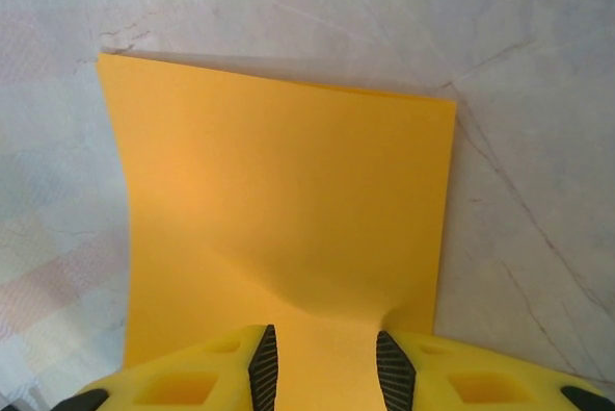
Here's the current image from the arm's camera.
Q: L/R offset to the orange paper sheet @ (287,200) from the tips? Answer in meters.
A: 0.010 meters left.
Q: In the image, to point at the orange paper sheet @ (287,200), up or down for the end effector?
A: Up.
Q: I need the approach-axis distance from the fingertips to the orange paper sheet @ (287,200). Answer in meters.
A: 0.011 meters.
